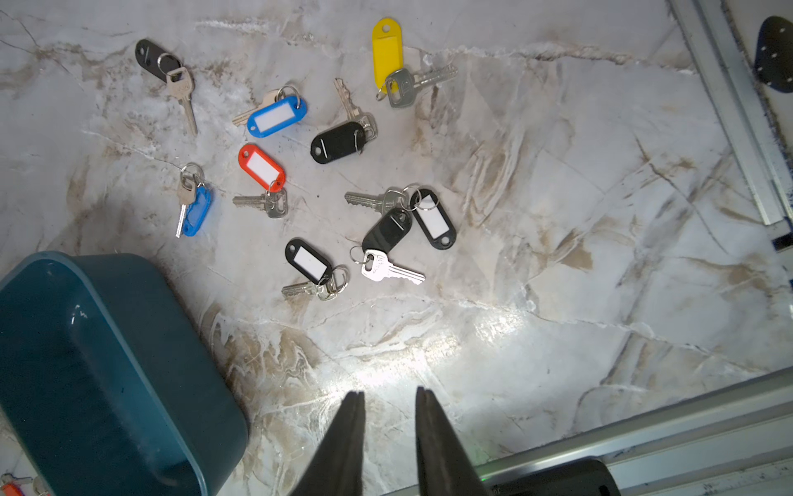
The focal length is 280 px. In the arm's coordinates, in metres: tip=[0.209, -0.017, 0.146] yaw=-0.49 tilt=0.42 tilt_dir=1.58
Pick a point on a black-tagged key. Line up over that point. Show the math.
Black-tagged key: at (304, 257)
Spot straight below the gripper: (427, 296)
Error right in the image ≈ -0.105 m
Error up in the image ≈ 0.028 m
Image right, in the arm's axes = (cos(yaw), sin(yaw)) = (cos(-0.49), sin(-0.49)) = (0.882, -0.471)
Image up, in the arm's axes = (-sin(yaw), cos(yaw)) = (0.471, 0.882)
Move = error right × image right + error up × image up = -0.105 × (0.882, -0.471) + 0.028 × (0.471, 0.882) = (-0.079, 0.074) m
Target = tip + move = (0.209, -0.017) + (-0.079, 0.074) = (0.130, 0.057) m
Distance to move = √((-0.079)² + 0.074²) = 0.108 m
Already lined up (within 0.02 m)? 0.108 ≥ 0.02, so no
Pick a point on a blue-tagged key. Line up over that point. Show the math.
Blue-tagged key: at (285, 112)
Spot straight below the gripper: (427, 296)
Error right in the image ≈ -0.114 m
Error up in the image ≈ 0.137 m
Image right, in the arm's axes = (cos(yaw), sin(yaw)) = (cos(-0.49), sin(-0.49)) = (0.882, -0.471)
Image up, in the arm's axes = (-sin(yaw), cos(yaw)) = (0.471, 0.882)
Move = error right × image right + error up × image up = -0.114 × (0.882, -0.471) + 0.137 × (0.471, 0.882) = (-0.036, 0.175) m
Target = tip + move = (0.209, -0.017) + (-0.036, 0.175) = (0.173, 0.158) m
Distance to move = √((-0.036)² + 0.175²) = 0.179 m
Already lined up (within 0.02 m)? 0.179 ≥ 0.02, so no
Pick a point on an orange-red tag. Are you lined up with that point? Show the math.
Orange-red tag: at (257, 164)
Spot straight below the gripper: (427, 296)
Error right in the image ≈ -0.145 m
Error up in the image ≈ 0.100 m
Image right, in the arm's axes = (cos(yaw), sin(yaw)) = (cos(-0.49), sin(-0.49)) = (0.882, -0.471)
Image up, in the arm's axes = (-sin(yaw), cos(yaw)) = (0.471, 0.882)
Move = error right × image right + error up × image up = -0.145 × (0.882, -0.471) + 0.100 × (0.471, 0.882) = (-0.081, 0.156) m
Target = tip + move = (0.209, -0.017) + (-0.081, 0.156) = (0.128, 0.139) m
Distance to move = √((-0.081)² + 0.156²) = 0.176 m
Lined up (within 0.02 m)? 0.176 ≥ 0.02, so no
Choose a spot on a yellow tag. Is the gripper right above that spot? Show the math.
Yellow tag: at (386, 33)
Spot straight below the gripper: (427, 296)
Error right in the image ≈ -0.033 m
Error up in the image ≈ 0.187 m
Image right, in the arm's axes = (cos(yaw), sin(yaw)) = (cos(-0.49), sin(-0.49)) = (0.882, -0.471)
Image up, in the arm's axes = (-sin(yaw), cos(yaw)) = (0.471, 0.882)
Move = error right × image right + error up × image up = -0.033 × (0.882, -0.471) + 0.187 × (0.471, 0.882) = (0.059, 0.180) m
Target = tip + move = (0.209, -0.017) + (0.059, 0.180) = (0.268, 0.163) m
Distance to move = √(0.059² + 0.180²) = 0.189 m
Lined up (within 0.02 m)? 0.189 ≥ 0.02, so no
